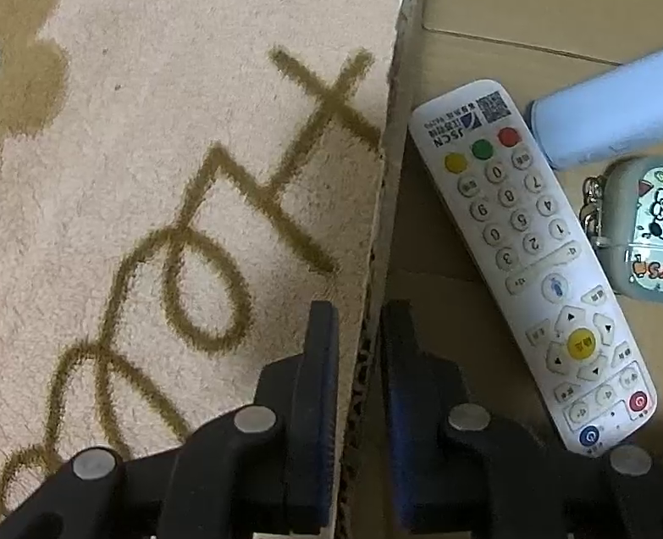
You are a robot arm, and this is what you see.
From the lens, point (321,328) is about 10.7 cm away.
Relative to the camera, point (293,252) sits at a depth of 19.6 cm.
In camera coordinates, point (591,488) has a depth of 6.9 cm.
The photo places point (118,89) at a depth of 20.1 cm.
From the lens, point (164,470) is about 7.8 cm away.
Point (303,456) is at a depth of 7.9 cm.
